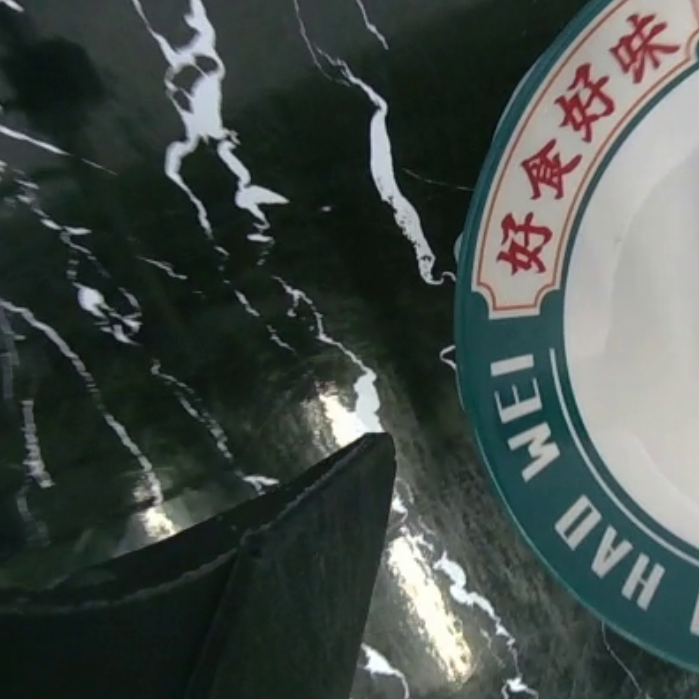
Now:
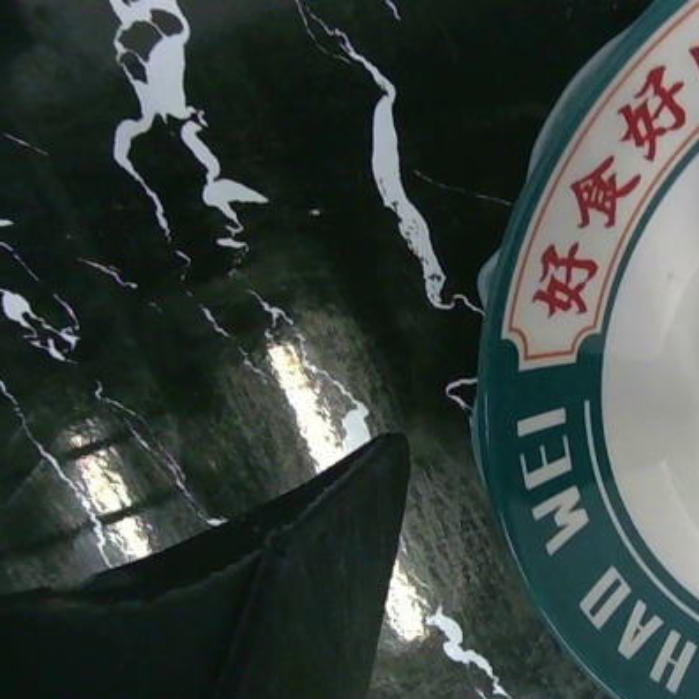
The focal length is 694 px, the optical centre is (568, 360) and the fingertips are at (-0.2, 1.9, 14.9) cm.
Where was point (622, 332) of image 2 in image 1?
[578, 289]
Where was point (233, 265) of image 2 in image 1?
[262, 256]
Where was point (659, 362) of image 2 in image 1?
[612, 314]
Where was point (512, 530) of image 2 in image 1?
[491, 458]
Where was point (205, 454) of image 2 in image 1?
[244, 420]
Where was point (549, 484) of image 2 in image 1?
[522, 419]
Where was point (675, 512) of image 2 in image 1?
[638, 450]
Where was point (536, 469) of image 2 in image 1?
[510, 406]
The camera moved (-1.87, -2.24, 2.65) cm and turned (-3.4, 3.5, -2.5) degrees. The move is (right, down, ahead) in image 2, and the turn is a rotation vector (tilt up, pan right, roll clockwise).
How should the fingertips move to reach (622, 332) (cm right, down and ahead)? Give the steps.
Same point in image 1: (578, 289)
Lens distortion: small
Corrected for the turn = (578, 289) rotated by (3.4, -3.5, 2.5) degrees = (540, 247)
Parallax in y = 247 - 332 = -85 px
Pixels from centre = 247 - 360 = -113 px
Depth = (focal length * move down - pixels from centre * move ahead) / parallax = (694 * (-2.24) - (-113) * 2.65) / (-85) = (-1554.56 - (-299.45)) / (-85) = -1255.11 / (-85) = 14.8 cm
Right of the camera = (x - centre x) * depth / focal length = (622 - 568) * 14.8 / 694 = 1.2 cm
Down from the camera = (y - centre y) * depth / focal length = (332 - 360) * 14.8 / 694 = -0.6 cm
Offset = (right, down, depth) - fingertips = (1.2, -0.6, 14.8) - (-0.2, 1.9, 14.9) = (1.4, -2.5, -0.1) cm
If I closed now, would that point be between the fingertips? no
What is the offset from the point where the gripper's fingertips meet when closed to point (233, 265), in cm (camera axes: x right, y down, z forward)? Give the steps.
Same point in image 1: (262, 256)
Lens distortion: small
Corrected for the turn = (262, 256) rotated by (3.4, -3.5, 2.5) degrees = (212, 195)
Parallax in y = 195 - 265 = -70 px
Pixels from centre = 195 - 360 = -165 px
Depth = (focal length * move down - pixels from centre * move ahead) / parallax = (694 * (-2.24) - (-165) * 2.65) / (-70) = (-1554.56 - (-437.25)) / (-70) = -1117.31 / (-70) = 16.0 cm
Right of the camera = (x - centre x) * depth / focal length = (233 - 568) * 16.0 / 694 = -7.7 cm
Down from the camera = (y - centre y) * depth / focal length = (265 - 360) * 16.0 / 694 = -2.2 cm
Offset = (right, down, depth) - fingertips = (-7.7, -2.2, 16.0) - (-0.2, 1.9, 14.9) = (-7.5, -4.1, 1.1) cm
If I closed now, would that point be between the fingertips? no
